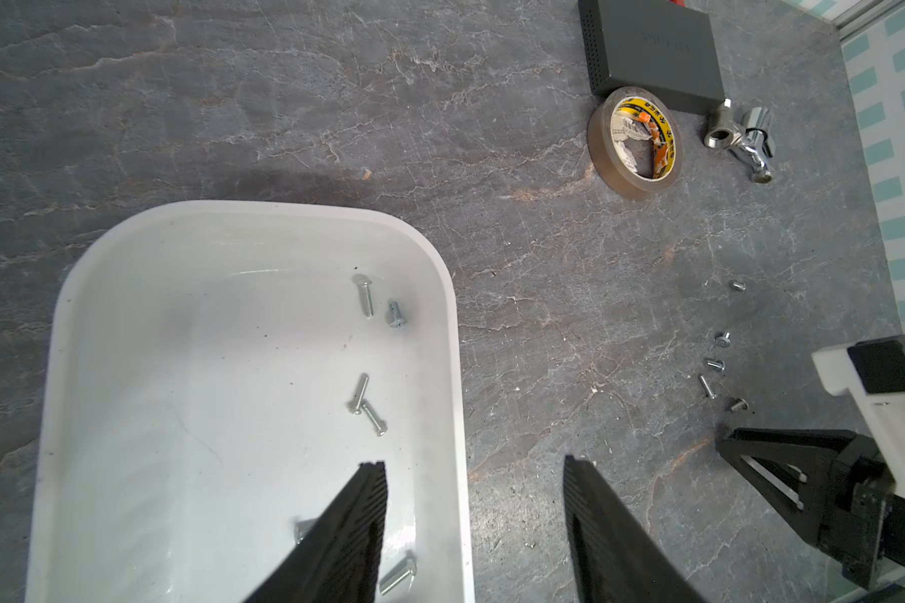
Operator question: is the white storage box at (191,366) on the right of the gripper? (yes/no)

No.

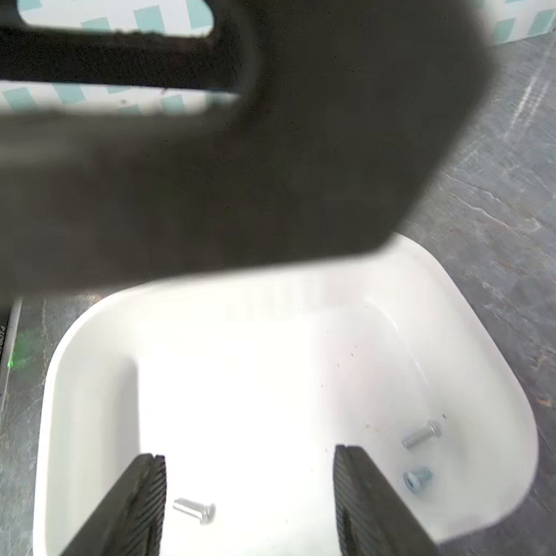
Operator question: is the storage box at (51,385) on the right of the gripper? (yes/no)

No.

